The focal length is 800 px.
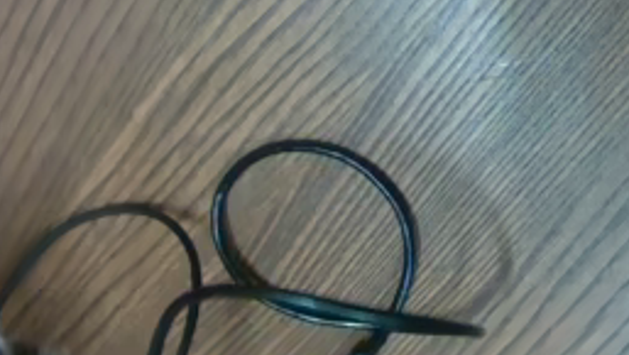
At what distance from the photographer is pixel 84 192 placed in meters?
0.388

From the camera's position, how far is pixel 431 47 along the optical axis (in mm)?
311

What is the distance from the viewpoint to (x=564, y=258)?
32.3 cm

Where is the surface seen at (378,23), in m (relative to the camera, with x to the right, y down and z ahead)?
(0.026, -0.062, 0.315)

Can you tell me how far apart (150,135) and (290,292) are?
9.2 centimetres

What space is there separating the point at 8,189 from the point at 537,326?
249mm

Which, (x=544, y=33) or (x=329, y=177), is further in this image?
(x=329, y=177)

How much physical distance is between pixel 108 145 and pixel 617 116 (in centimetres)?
22.2

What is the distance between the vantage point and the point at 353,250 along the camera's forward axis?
35.4 cm

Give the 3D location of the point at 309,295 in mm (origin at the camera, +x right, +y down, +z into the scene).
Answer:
(0, 52, 368)

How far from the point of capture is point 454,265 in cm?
34.1

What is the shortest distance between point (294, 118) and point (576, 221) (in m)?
0.125

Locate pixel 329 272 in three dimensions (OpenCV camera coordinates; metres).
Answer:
(0.008, 0.042, 0.362)

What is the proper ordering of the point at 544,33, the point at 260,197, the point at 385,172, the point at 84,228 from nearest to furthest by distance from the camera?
the point at 544,33
the point at 385,172
the point at 260,197
the point at 84,228

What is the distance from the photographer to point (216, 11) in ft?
1.102

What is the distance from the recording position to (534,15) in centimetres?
29.3

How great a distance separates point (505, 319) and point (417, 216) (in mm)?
59

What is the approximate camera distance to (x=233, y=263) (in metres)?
0.375

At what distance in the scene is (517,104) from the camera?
30.7 centimetres

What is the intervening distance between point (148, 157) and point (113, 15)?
6.3 centimetres

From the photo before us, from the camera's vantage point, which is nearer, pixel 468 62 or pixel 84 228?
pixel 468 62

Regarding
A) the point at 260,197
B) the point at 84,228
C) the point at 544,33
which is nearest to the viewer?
the point at 544,33
